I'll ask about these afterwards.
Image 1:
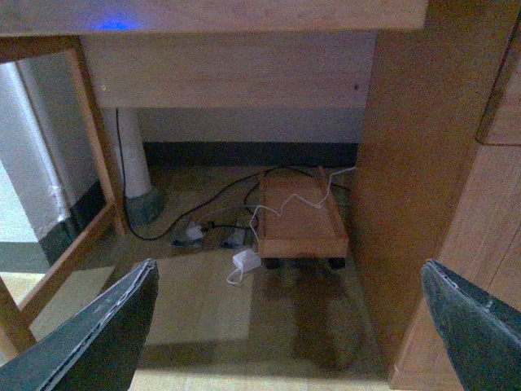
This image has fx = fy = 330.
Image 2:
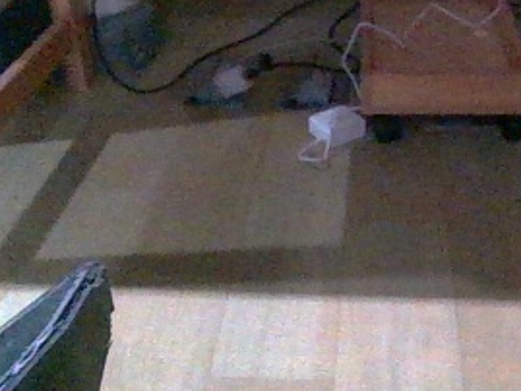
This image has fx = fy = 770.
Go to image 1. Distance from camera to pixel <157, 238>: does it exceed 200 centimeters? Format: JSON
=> {"estimate": false}
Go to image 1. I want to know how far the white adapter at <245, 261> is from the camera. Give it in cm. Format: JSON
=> {"estimate_cm": 96.2}
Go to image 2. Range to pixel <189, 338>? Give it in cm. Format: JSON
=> {"estimate_cm": 84.9}
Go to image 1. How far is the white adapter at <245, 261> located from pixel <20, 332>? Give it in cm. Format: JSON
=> {"estimate_cm": 54.8}
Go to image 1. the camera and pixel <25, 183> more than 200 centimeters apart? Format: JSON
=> {"estimate": false}
